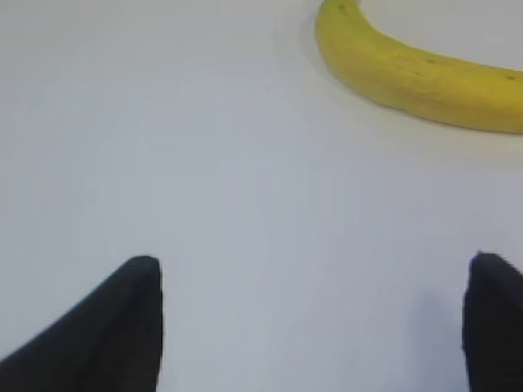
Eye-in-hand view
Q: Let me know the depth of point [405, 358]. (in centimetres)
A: Depth: 33.4 cm.
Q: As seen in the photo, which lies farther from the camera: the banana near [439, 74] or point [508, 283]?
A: I think the banana near [439, 74].
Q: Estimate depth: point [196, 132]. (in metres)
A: Roughly 0.423 m from the viewpoint.
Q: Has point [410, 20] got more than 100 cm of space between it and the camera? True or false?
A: false
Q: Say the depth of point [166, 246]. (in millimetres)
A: Maybe 382 mm.
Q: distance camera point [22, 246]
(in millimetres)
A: That's 392 mm.
